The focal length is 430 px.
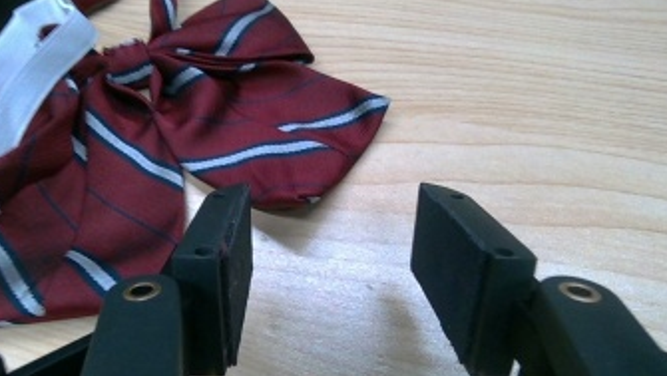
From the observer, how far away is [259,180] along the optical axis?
0.132 metres

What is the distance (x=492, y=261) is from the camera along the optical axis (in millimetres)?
71

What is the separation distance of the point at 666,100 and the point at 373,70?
4.22 inches

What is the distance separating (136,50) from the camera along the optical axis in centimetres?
15.1

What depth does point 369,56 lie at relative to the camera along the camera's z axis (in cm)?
17.8

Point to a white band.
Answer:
[10, 74]

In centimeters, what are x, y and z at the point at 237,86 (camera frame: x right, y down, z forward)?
(-3.6, -3.7, 15.9)

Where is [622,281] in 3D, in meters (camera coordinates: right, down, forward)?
(0.081, 0.027, 0.128)

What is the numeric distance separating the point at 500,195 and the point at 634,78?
0.083m

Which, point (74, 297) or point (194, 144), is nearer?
point (74, 297)

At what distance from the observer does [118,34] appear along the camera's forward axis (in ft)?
0.595

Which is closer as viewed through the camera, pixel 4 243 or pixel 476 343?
pixel 476 343

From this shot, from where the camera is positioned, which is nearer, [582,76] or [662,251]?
[662,251]

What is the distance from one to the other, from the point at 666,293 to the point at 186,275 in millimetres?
131

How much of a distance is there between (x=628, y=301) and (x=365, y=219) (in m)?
0.075

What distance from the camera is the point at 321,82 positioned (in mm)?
158

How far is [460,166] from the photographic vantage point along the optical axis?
0.488 ft

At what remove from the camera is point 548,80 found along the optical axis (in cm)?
17.4
